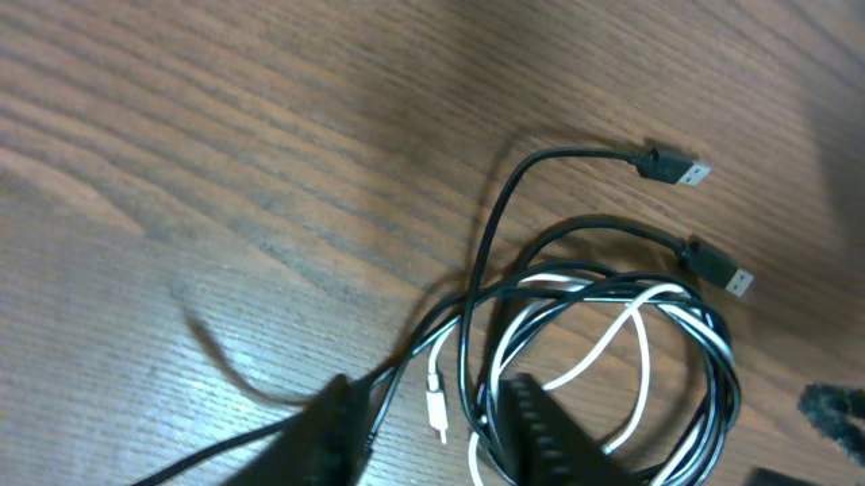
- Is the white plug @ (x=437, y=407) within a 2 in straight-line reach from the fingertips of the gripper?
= no
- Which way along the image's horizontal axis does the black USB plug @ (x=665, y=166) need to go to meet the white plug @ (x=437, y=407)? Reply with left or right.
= left
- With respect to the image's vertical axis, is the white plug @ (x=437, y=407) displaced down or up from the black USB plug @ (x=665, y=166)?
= down
